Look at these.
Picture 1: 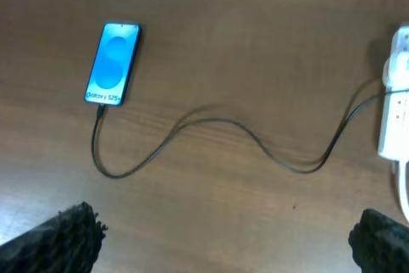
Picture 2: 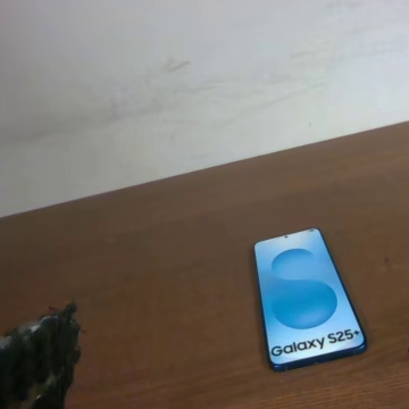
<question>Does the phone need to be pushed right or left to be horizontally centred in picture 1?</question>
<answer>right</answer>
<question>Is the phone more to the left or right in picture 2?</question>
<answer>right</answer>
